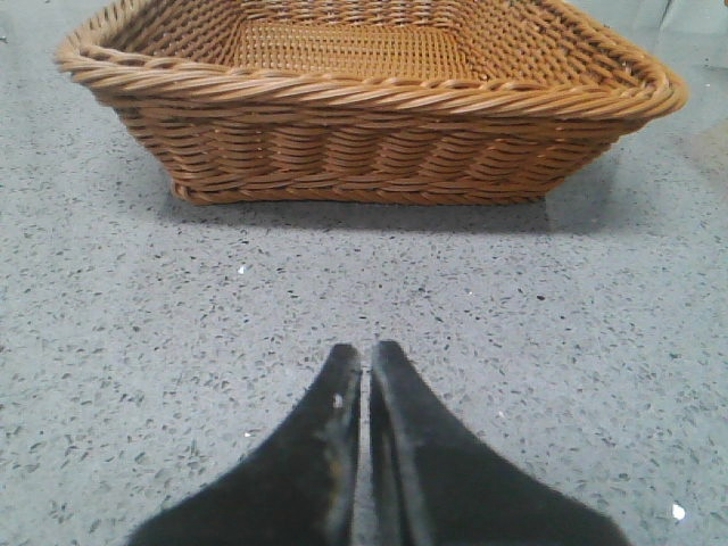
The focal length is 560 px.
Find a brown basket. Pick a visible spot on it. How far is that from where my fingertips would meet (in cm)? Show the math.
Where the fingertips would meet: at (362, 409), depth ≈ 11.6 cm
Brown basket: at (375, 108), depth ≈ 19.5 cm
Forward = object depth - fingertip depth = 19.5 - 11.6 = 7.9 cm
Right of the fingertips ≈ 0.4 cm
Down from the fingertips ≈ -8.2 cm
Straight-line distance = √(forward² + right² + down²) = √(7.9² + 0.4² + (-8.2)²) = 11.4 cm
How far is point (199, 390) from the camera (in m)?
0.166
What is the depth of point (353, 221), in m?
0.246
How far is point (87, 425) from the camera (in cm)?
15.4
